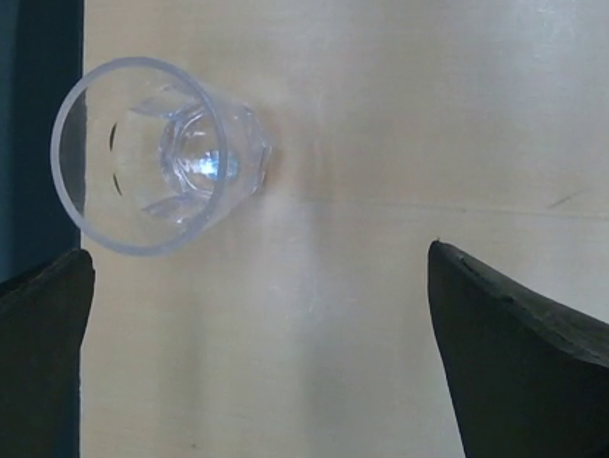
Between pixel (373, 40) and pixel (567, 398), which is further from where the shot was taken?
pixel (373, 40)
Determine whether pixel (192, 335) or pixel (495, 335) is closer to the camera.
pixel (495, 335)
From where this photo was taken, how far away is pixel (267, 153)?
~0.245 metres
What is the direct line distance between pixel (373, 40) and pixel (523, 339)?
~0.162 metres
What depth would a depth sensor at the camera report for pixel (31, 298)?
~0.111 metres
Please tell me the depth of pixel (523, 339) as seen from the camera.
~0.093 metres
